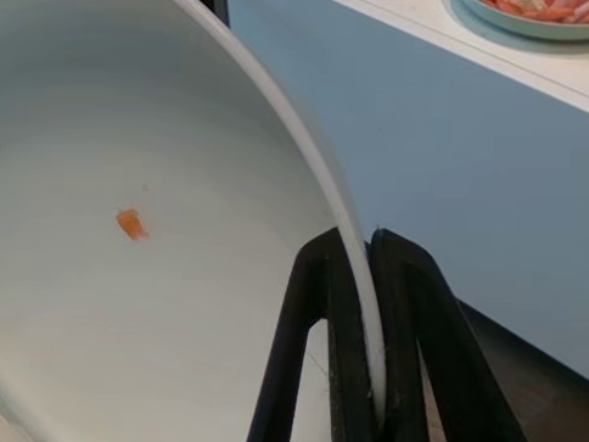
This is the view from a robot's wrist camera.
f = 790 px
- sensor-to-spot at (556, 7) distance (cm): 70.0
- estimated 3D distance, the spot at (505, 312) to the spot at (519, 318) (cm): 1.6
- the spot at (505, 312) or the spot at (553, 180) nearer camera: spot at (553, 180)
